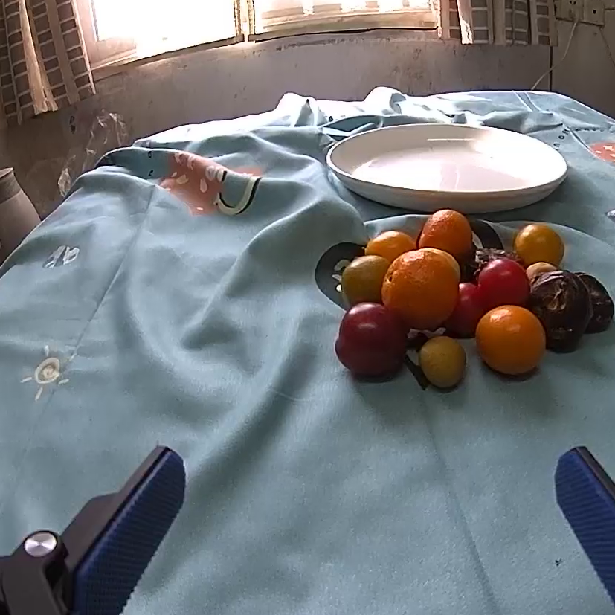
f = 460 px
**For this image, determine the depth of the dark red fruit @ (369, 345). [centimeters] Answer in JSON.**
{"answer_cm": 24.0}

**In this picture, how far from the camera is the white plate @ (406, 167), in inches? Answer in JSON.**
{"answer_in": 19.6}

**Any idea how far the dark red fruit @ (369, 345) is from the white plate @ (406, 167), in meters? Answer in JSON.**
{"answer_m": 0.320}

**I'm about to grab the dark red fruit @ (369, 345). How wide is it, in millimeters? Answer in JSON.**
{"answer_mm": 37}

